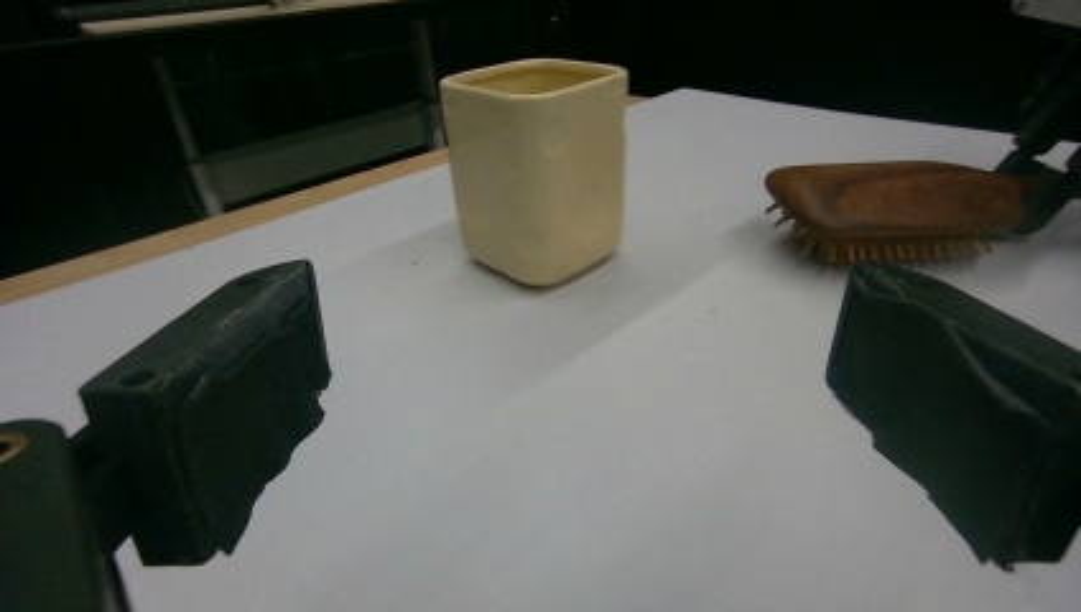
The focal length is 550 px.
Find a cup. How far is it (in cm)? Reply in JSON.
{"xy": [534, 110], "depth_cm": 25.8}
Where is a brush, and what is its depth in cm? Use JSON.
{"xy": [875, 210], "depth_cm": 31.1}
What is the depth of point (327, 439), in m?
0.227
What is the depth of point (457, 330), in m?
0.289
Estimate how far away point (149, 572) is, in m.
0.179
